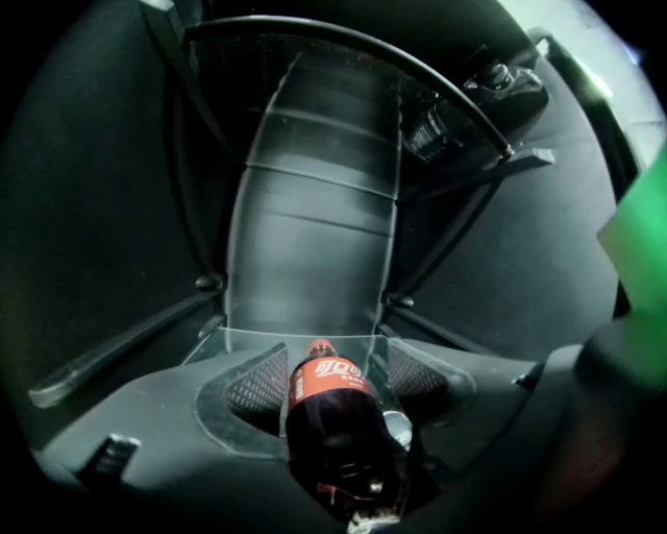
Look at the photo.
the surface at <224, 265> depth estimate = 21.8 centimeters.
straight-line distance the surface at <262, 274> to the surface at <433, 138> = 32.4 centimeters.
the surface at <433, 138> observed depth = 15.6 centimeters.
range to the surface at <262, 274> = 24.3 centimeters.
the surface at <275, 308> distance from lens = 25.2 centimeters.
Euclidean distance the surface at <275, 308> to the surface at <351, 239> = 17.7 centimeters.
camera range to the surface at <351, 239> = 27.3 centimeters.
